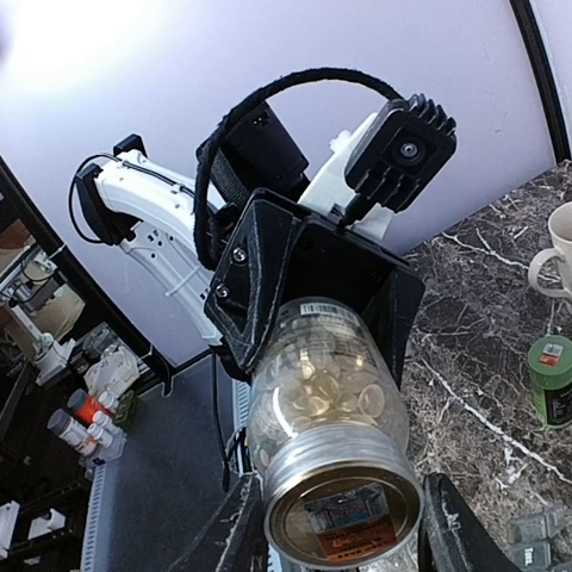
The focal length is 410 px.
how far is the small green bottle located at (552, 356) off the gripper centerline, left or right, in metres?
Looks like 0.199 m right.
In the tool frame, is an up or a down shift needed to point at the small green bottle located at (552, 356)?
Shift down.
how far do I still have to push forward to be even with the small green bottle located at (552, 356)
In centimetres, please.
Close to 22.6 cm.
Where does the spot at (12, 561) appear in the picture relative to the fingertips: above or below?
In the picture, the spot at (12, 561) is below the fingertips.
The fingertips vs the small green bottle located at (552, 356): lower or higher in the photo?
In the photo, the fingertips appear lower than the small green bottle located at (552, 356).
